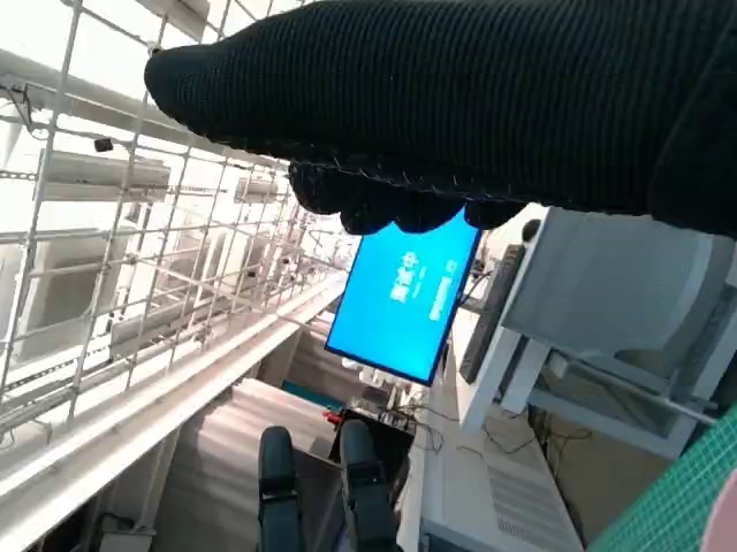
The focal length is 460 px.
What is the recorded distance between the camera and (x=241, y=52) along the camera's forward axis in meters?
0.068

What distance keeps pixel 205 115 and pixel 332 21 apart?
0.96 inches

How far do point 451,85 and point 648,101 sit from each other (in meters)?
0.021

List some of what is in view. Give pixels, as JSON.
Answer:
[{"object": "blue screen", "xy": [405, 296]}]

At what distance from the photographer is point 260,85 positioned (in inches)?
2.59

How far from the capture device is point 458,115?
5.7 cm

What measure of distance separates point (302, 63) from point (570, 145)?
3.6 centimetres

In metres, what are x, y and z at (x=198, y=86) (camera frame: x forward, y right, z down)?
(0.071, -0.026, -0.029)

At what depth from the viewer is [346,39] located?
0.060 meters

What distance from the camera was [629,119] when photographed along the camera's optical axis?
50 mm

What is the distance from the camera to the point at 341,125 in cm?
6.3

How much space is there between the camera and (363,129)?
0.062m

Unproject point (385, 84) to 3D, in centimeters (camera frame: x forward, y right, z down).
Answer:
(5.9, 0.2, -2.4)

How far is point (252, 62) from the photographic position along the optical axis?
0.217 feet

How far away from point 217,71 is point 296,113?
1.6 cm
